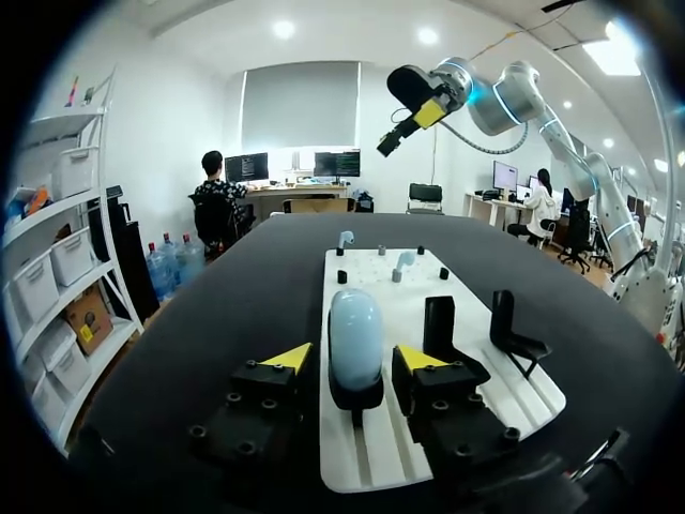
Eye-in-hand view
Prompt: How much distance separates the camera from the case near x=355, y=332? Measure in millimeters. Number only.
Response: 94

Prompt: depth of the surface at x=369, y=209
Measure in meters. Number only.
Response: 2.491

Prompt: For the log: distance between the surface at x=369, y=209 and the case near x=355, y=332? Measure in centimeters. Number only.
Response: 248.1

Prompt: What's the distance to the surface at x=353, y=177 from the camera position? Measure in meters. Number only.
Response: 2.631

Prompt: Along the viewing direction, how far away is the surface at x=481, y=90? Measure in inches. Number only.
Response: 12.0

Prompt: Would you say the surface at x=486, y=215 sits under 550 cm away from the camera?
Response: Yes

